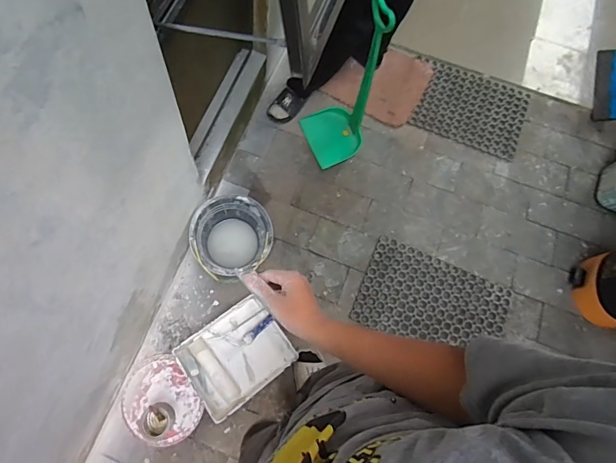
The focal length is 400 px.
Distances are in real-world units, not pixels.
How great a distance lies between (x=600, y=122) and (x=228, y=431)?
1.980m

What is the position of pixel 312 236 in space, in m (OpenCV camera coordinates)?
(0.006, 0.017, 1.578)

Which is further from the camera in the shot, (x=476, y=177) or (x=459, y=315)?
(x=476, y=177)

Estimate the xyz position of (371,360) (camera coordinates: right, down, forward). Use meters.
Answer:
(0.073, 0.154, 0.505)

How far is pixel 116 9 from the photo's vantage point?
54.7cm

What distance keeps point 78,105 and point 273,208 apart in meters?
1.049

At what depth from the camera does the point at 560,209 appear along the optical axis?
5.709ft

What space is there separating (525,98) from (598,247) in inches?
27.62

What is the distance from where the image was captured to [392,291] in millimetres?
1555

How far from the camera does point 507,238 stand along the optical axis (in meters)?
1.692

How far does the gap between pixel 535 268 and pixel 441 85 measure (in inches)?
33.88

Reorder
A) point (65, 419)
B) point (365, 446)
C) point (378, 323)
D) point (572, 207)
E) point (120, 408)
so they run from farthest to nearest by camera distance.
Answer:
1. point (572, 207)
2. point (378, 323)
3. point (120, 408)
4. point (65, 419)
5. point (365, 446)

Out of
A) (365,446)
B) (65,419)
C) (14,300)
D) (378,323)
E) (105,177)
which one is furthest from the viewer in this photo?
(378,323)

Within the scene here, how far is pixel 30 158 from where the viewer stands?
49.2 cm

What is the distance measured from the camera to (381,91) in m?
1.744

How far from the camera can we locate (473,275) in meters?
1.619

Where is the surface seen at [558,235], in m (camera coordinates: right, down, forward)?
(0.966, 0.009, 1.716)

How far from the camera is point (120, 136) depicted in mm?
692

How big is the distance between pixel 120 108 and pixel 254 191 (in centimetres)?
96.5

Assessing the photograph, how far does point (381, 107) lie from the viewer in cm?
173.7

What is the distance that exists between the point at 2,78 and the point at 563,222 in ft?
6.187

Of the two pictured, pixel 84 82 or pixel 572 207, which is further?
pixel 572 207

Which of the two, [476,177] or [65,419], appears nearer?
[65,419]
